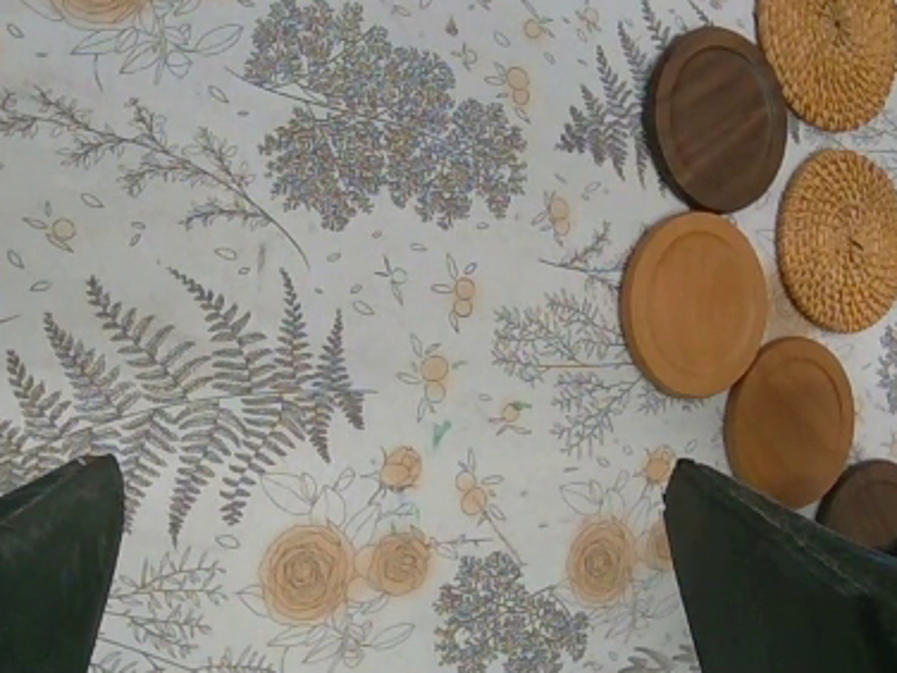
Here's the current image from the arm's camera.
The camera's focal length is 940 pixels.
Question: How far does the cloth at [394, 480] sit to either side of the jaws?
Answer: left 0.3 cm

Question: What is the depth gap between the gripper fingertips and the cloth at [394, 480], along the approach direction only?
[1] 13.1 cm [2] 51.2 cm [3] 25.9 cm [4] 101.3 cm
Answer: [1] 13.1 cm

